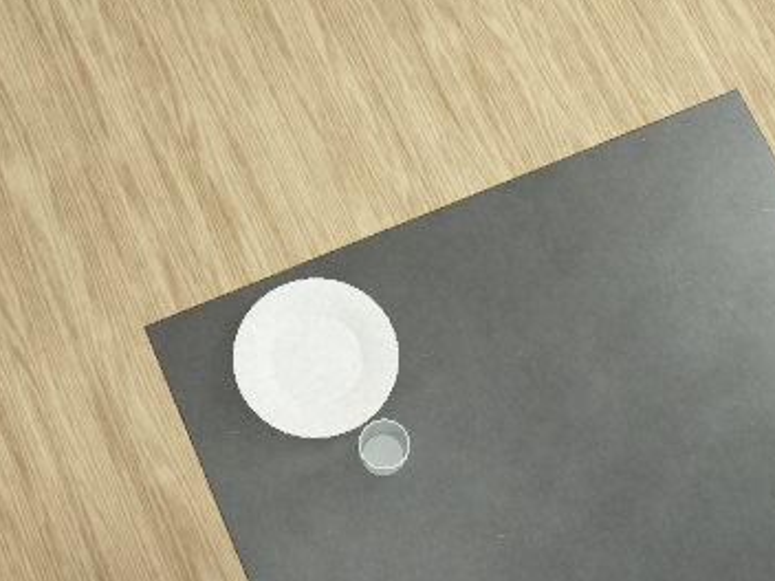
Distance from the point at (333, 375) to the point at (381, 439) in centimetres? 8.1 cm
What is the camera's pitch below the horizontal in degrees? 71°
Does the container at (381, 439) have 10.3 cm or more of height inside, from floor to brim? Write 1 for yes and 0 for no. 0
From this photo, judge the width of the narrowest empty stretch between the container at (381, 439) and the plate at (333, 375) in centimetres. 1.3 cm
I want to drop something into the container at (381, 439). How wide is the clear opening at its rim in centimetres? 4.6 cm
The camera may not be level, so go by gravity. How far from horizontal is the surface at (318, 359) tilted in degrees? 0°
